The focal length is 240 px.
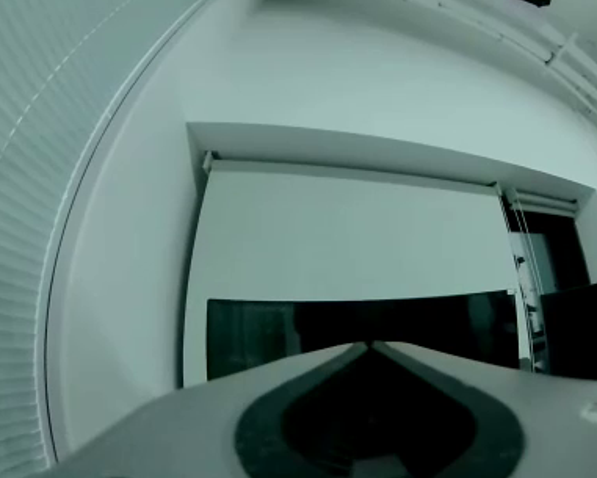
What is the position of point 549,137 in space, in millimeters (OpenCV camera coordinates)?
(1428, -614, 821)

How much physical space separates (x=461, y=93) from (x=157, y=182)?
1.329 meters

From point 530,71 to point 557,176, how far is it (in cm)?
122.5

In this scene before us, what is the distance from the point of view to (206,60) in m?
0.757

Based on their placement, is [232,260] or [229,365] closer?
[229,365]

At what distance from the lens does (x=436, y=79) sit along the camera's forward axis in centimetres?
89.0

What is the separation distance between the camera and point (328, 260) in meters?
0.739

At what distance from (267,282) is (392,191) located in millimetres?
551

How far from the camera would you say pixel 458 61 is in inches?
39.12

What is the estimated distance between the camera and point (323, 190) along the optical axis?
2.700ft

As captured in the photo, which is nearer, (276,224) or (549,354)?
(549,354)

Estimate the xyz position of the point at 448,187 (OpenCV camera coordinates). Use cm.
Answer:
(62.0, -22.0, 84.1)

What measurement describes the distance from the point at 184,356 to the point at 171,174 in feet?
1.747

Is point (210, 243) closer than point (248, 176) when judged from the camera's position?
Yes

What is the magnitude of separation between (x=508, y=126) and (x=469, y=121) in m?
0.296

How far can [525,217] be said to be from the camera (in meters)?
0.956

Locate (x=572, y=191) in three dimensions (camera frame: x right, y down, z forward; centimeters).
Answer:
(156.1, -27.3, 78.0)

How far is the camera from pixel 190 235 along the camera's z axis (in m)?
0.867

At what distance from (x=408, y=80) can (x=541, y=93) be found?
1.404 m

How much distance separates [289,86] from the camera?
80.7cm

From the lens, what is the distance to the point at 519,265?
851 mm
